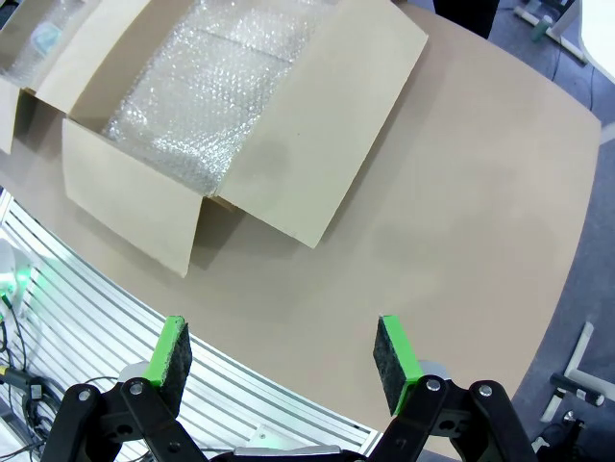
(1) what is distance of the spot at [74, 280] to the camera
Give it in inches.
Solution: Along the camera's viewing axis, the spot at [74, 280] is 23.3 in out.
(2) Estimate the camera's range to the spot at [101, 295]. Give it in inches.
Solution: The spot at [101, 295] appears at a camera distance of 23.0 in.
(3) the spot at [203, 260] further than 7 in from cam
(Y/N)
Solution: Y
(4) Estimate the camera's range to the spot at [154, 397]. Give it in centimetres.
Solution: Looking through the camera, the spot at [154, 397] is about 8.3 cm away.
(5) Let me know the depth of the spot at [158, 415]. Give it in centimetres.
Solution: The z-distance from the camera to the spot at [158, 415] is 7.7 cm.
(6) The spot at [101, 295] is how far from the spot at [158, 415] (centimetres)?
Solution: The actual distance between the spot at [158, 415] and the spot at [101, 295] is close to 62.5 cm.
